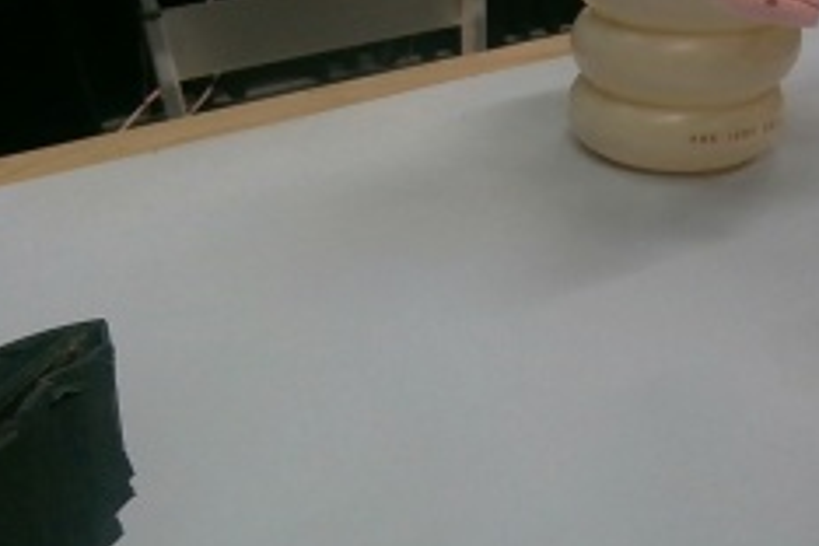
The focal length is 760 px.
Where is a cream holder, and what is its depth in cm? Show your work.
Location: (684, 64)
Opposite edges: (572, 40), (799, 40)
Span in pixels = 799 - 572 = 227 px
True span ~ 9.7 cm
Depth = focal length * true span / span in pixels = 760 * 9.7 / 227 = 32.5 cm
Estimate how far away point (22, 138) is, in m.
1.657
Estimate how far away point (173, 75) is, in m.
1.619
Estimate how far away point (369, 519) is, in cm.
20.2
